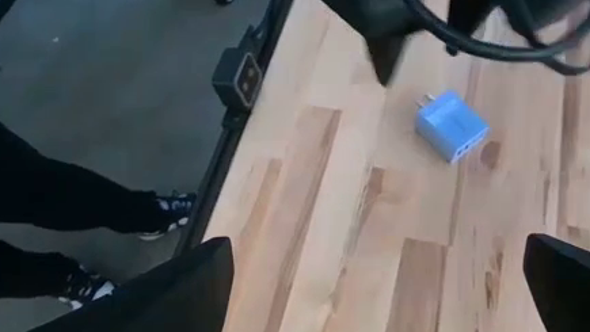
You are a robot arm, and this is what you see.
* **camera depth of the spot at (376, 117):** 45 centimeters
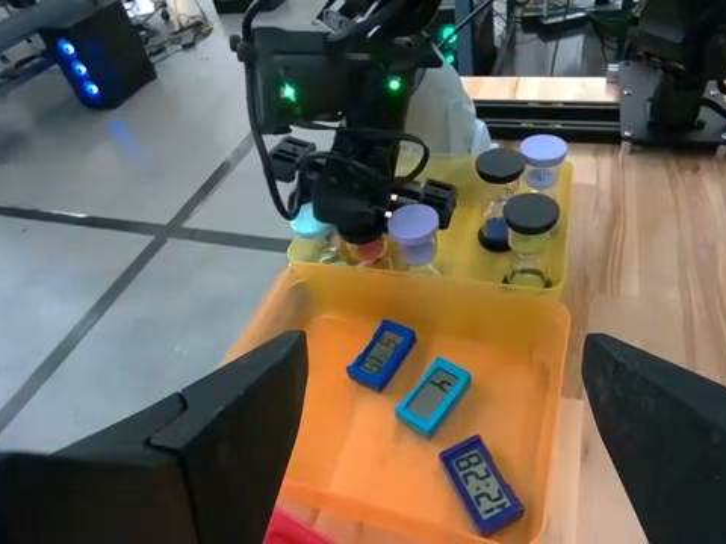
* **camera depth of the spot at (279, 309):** 46 centimeters
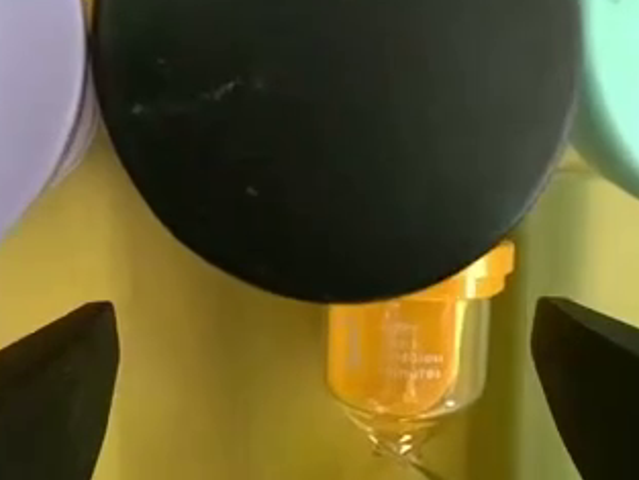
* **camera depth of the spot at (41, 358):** 8 centimeters
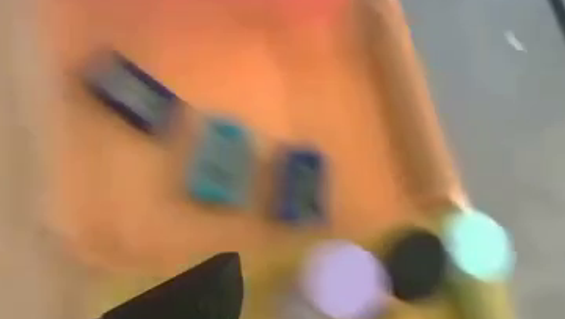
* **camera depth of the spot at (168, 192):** 38 centimeters
